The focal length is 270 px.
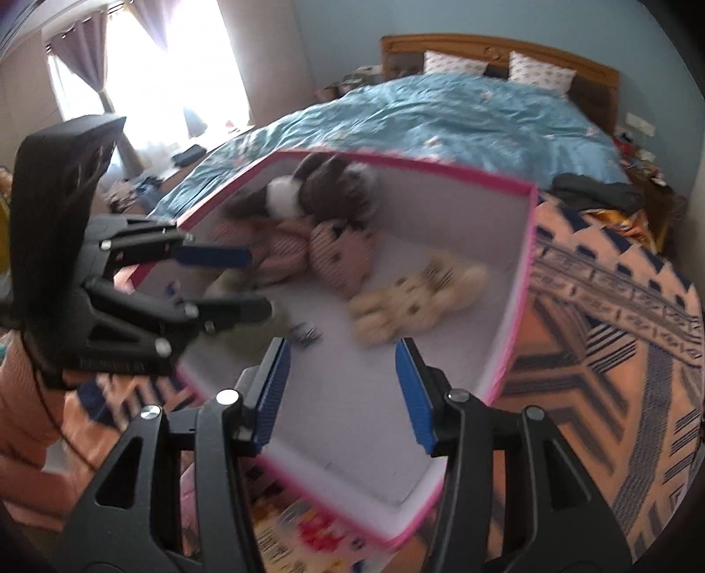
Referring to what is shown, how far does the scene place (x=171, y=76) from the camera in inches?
55.75

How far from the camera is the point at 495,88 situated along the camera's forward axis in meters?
0.978

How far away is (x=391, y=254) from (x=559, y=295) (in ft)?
0.608

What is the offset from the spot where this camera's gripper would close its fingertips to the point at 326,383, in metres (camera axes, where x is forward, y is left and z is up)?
(0.077, 0.013, -0.049)

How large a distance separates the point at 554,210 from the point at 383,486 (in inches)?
14.77

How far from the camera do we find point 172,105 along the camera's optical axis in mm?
1582

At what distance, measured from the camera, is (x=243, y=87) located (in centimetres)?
181.2

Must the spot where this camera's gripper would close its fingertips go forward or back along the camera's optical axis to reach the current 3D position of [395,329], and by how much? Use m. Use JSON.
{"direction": "forward", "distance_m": 0.084}

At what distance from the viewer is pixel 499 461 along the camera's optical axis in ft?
0.441

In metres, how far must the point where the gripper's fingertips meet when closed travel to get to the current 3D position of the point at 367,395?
0.085

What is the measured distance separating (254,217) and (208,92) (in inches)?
92.49

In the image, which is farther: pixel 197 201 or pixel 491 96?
pixel 491 96

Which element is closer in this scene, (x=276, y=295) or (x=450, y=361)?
(x=450, y=361)

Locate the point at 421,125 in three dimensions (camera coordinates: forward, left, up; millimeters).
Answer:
(717, -243, 464)

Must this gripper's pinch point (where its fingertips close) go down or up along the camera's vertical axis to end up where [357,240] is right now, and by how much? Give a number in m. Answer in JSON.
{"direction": "up", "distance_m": 0.068}

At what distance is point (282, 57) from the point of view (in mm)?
1871

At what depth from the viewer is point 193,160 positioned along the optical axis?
1.782m

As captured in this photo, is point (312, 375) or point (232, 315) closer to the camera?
point (232, 315)

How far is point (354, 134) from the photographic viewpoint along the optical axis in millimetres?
719

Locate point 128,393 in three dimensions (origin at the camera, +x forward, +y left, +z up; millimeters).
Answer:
(231, 259, -142)

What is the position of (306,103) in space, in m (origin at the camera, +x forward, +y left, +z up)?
(2.296, 0.353, 1.729)

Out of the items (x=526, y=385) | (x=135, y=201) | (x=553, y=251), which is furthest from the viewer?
(x=135, y=201)

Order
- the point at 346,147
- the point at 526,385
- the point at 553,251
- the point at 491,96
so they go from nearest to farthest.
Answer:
the point at 526,385
the point at 553,251
the point at 346,147
the point at 491,96

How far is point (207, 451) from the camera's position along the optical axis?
0.047m

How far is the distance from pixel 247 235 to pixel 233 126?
2395mm

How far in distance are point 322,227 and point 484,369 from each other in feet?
0.592

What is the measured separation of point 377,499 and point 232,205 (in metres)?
0.294
